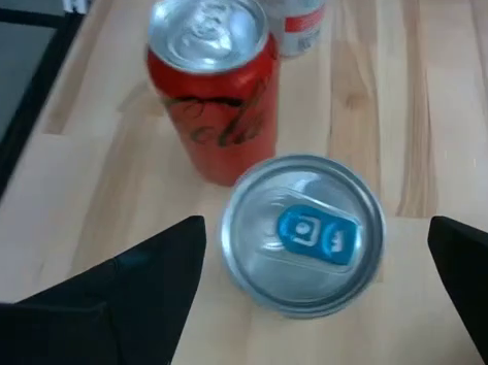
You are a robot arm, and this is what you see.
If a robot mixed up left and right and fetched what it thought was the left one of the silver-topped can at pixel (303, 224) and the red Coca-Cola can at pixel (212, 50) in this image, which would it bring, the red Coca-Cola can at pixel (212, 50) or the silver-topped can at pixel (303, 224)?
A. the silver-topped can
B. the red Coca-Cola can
A
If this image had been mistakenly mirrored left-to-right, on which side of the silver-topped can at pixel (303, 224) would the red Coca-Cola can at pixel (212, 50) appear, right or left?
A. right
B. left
A
